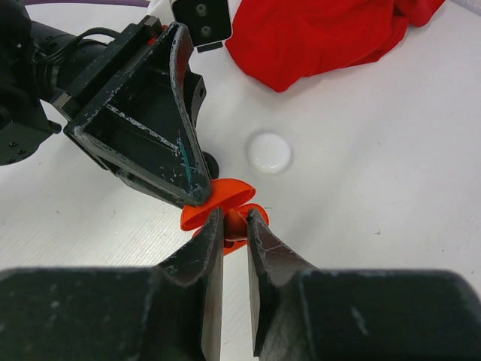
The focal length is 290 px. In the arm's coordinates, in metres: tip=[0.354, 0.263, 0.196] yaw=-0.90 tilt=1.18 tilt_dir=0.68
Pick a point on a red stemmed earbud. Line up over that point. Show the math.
Red stemmed earbud: at (236, 228)
Where the gripper would land: (240, 244)
Gap right in the picture ≈ 0.000 m
Gap up in the picture ≈ -0.008 m (as if seen from straight overhead; perspective puts the point's pixel above the landing spot)
Picture right, in the arm's axes = (cos(yaw), sin(yaw)) = (cos(-0.90), sin(-0.90)) = (0.622, -0.783)
Picture up, in the arm's axes = (-sin(yaw), cos(yaw)) = (0.783, 0.622)
Move = gap right × picture right + gap up × picture up = 0.000 × (0.622, -0.783) + (-0.008) × (0.783, 0.622) = (-0.006, -0.005) m
Goal = tip + move = (0.354, 0.263) + (-0.006, -0.005) = (0.348, 0.258) m
Distance to move = √((-0.006)² + (-0.005)²) = 0.008 m
Already lined up (within 0.02 m)? 0.008 < 0.02, so yes
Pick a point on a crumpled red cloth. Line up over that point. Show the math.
Crumpled red cloth: at (323, 34)
Where the gripper would land: (240, 244)
Gap right in the picture ≈ 0.095 m
Gap up in the picture ≈ 0.229 m
Picture right, in the arm's axes = (cos(yaw), sin(yaw)) = (cos(-0.90), sin(-0.90)) = (0.622, -0.783)
Picture up, in the arm's axes = (-sin(yaw), cos(yaw)) = (0.783, 0.622)
Move = gap right × picture right + gap up × picture up = 0.095 × (0.622, -0.783) + 0.229 × (0.783, 0.622) = (0.238, 0.068) m
Goal = tip + move = (0.354, 0.263) + (0.238, 0.068) = (0.592, 0.331) m
Distance to move = √(0.238² + 0.068²) = 0.248 m
Already lined up (within 0.02 m)? 0.248 ≥ 0.02, so no
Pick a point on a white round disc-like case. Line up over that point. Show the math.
White round disc-like case: at (268, 152)
Where the gripper would land: (240, 244)
Gap right in the picture ≈ 0.033 m
Gap up in the picture ≈ 0.104 m
Picture right, in the arm's axes = (cos(yaw), sin(yaw)) = (cos(-0.90), sin(-0.90)) = (0.622, -0.783)
Picture up, in the arm's axes = (-sin(yaw), cos(yaw)) = (0.783, 0.622)
Move = gap right × picture right + gap up × picture up = 0.033 × (0.622, -0.783) + 0.104 × (0.783, 0.622) = (0.102, 0.039) m
Goal = tip + move = (0.354, 0.263) + (0.102, 0.039) = (0.456, 0.302) m
Distance to move = √(0.102² + 0.039²) = 0.109 m
Already lined up (within 0.02 m)? 0.109 ≥ 0.02, so no
